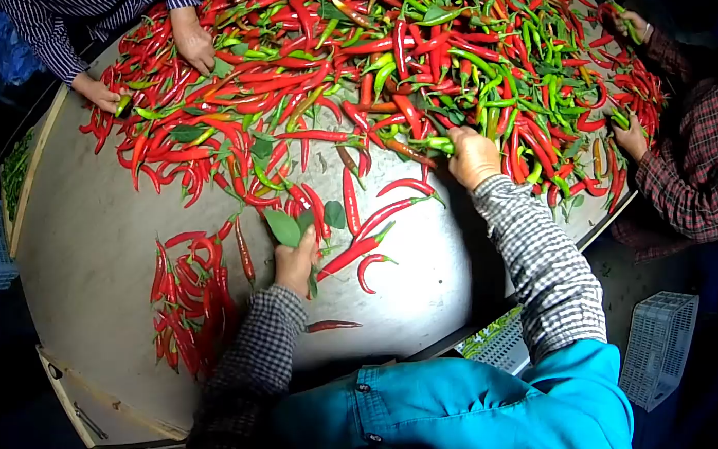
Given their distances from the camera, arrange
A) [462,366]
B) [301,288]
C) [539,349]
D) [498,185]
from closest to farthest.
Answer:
[539,349] < [462,366] < [498,185] < [301,288]

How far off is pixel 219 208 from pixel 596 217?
821mm

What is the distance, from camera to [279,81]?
0.580 meters

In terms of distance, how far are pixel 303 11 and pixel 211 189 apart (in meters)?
0.417

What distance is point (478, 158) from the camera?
17.35 inches

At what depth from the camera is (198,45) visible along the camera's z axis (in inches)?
20.81

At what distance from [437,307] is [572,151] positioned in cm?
39.3

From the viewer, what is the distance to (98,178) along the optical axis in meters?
0.629

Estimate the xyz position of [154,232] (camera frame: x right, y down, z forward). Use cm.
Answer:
(-45.4, 2.7, 60.4)

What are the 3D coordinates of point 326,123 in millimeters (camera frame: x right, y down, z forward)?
(-63, -200, 608)

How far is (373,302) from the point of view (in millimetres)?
588

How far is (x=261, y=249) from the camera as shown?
60.3cm

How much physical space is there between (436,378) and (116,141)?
0.872 m

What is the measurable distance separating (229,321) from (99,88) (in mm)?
600

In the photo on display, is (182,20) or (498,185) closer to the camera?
(498,185)

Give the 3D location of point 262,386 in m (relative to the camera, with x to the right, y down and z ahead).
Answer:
(-0.118, 0.211, 0.355)

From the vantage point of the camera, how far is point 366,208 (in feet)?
1.943

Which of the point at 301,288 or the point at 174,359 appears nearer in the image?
the point at 301,288

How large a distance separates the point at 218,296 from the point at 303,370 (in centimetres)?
22.2

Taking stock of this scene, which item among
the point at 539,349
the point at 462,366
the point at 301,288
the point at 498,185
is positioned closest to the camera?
the point at 539,349

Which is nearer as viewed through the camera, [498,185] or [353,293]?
[498,185]

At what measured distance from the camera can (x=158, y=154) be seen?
1.979ft

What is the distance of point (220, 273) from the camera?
0.586m
